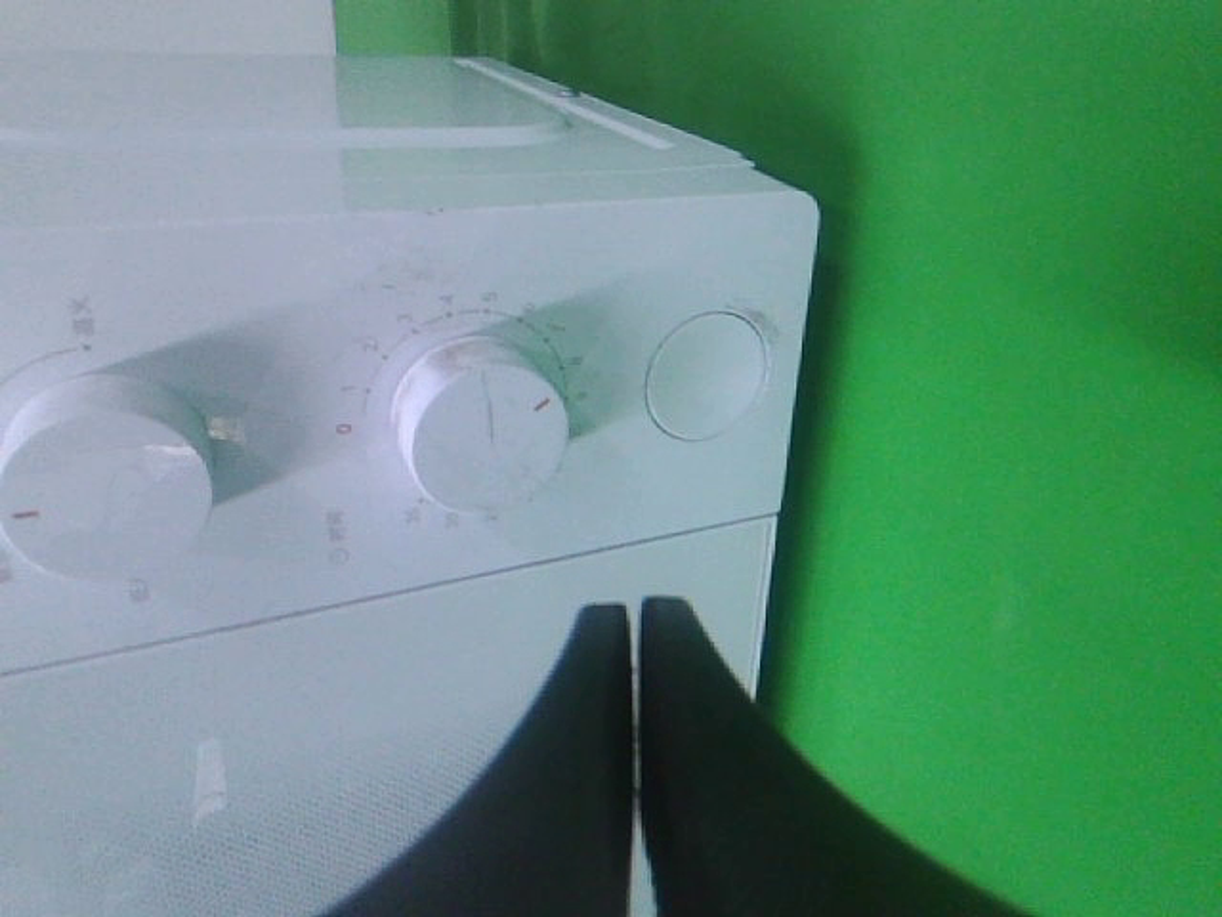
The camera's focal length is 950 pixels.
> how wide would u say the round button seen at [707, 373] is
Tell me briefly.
3.6 cm
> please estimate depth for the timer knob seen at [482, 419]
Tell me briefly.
It's 20.5 cm away.
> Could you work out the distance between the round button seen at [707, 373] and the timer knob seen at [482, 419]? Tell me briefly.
roughly 6.5 cm
